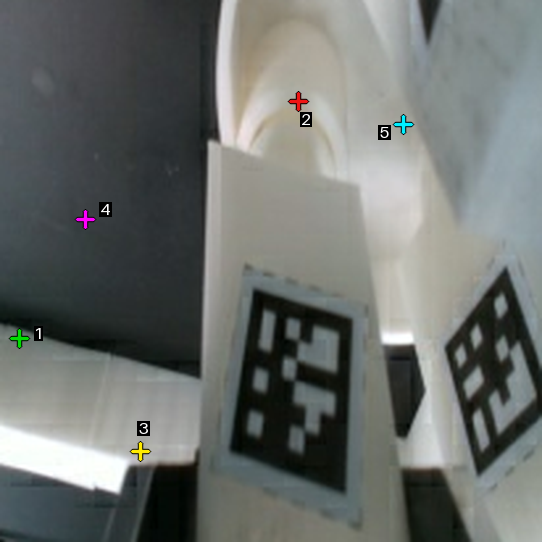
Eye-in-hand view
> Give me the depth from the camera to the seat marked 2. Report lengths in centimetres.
10.9
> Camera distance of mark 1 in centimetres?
20.1
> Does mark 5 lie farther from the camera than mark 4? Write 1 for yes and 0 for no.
0
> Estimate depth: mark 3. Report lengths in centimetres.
18.8
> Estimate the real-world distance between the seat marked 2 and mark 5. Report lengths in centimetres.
4.5
